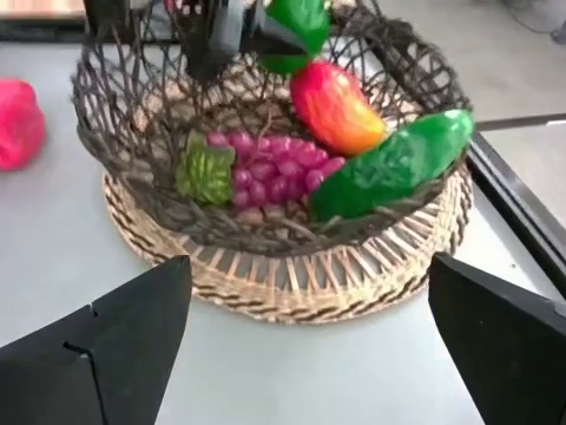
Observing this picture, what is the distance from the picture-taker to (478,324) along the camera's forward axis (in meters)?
0.08

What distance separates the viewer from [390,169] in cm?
24.2

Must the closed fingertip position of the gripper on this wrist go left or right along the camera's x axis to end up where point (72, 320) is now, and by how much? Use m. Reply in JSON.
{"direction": "left", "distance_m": 0.048}

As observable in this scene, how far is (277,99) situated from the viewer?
0.44m

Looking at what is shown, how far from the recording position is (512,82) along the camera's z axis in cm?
210.5

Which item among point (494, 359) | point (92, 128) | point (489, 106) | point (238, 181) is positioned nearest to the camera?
point (494, 359)

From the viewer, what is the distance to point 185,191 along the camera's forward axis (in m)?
0.33

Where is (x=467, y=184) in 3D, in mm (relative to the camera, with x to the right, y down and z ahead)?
(190, -29, 395)

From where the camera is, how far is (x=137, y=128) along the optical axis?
359mm

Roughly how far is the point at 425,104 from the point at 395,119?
0.152ft

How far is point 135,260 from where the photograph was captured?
1.016ft

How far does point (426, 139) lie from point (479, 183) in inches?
7.90

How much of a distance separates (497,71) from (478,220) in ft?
7.24

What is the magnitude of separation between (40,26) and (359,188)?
466 mm

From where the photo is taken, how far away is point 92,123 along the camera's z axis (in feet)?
0.85

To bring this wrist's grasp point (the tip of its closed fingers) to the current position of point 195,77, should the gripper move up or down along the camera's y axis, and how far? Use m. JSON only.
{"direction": "up", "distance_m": 0.117}

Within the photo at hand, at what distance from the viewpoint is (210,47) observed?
0.25 meters

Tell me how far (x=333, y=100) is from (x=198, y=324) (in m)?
0.23

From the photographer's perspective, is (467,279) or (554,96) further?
(554,96)

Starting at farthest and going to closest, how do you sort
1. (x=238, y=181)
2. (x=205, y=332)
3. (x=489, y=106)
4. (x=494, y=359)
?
(x=489, y=106) > (x=238, y=181) > (x=205, y=332) > (x=494, y=359)

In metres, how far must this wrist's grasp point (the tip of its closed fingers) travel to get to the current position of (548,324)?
0.06

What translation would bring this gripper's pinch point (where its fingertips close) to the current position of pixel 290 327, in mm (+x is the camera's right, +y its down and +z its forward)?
(-4, 68, 180)

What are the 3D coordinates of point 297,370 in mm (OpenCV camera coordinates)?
(10, 111, 271)

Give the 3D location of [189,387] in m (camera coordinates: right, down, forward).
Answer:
(-0.063, 0.117, 0.256)

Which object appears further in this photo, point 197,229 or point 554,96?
point 554,96

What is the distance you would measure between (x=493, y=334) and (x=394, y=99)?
440 millimetres

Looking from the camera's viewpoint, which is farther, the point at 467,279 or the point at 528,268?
the point at 528,268
